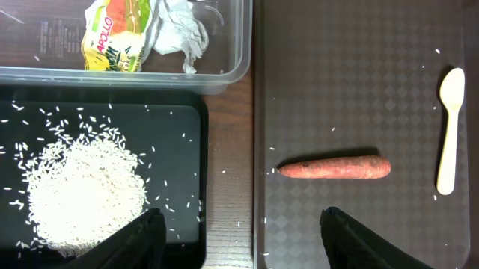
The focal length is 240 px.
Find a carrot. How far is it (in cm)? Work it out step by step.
Pixel: (364, 167)
Endpoints: (281, 167), (390, 167)
Size in pixels = 390 - 281 = 109 px
Actual size ≈ 12.5 cm
Depth = focal length * actual size / size in pixels = 240 * 12.5 / 109 = 27.5 cm
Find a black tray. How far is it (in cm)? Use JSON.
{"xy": [155, 127], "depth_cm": 27.3}
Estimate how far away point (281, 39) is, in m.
0.294
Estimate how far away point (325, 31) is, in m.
0.301
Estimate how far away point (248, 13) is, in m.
0.191
